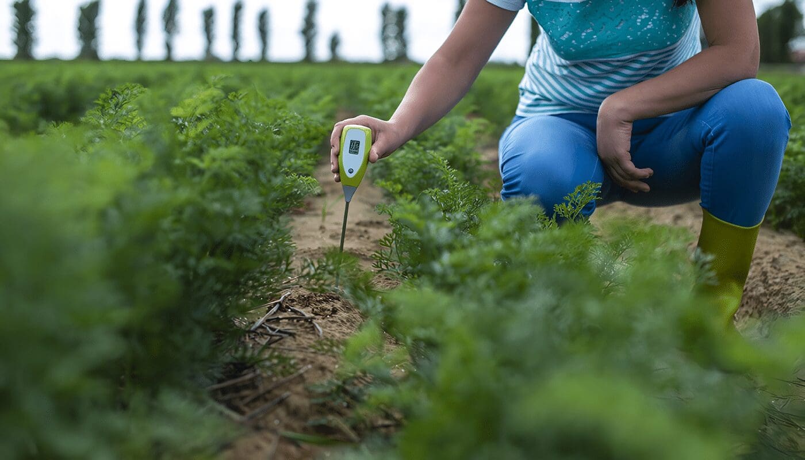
viewer distance to the probe inserted in soil @ (x=352, y=167): 1.48 meters.
viewer distance to the blue jeans @ (x=668, y=146): 1.68 meters.
viewer distance to the yellow rubber boot @ (x=728, y=259): 1.61 meters.
object width the probe inserted in soil @ (x=352, y=167): 0.04 meters.
the probe inserted in soil @ (x=352, y=167) length estimate: 0.27 meters.
est. distance the probe inserted in soil @ (x=352, y=167) to the blue jeans @ (x=668, y=146): 0.63 meters.
